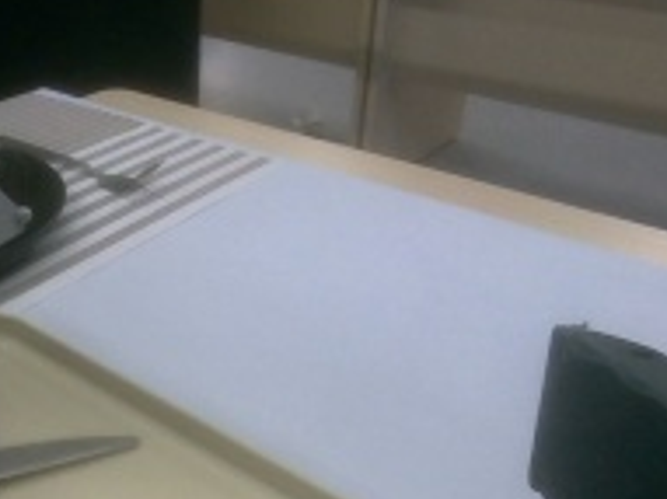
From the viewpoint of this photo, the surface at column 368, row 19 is 49.7 inches away.
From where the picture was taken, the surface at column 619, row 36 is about 44.4 inches away.
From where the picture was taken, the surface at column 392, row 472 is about 12.8 inches away.
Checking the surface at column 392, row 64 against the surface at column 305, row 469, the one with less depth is the surface at column 305, row 469.
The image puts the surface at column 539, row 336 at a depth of 16.8 inches.
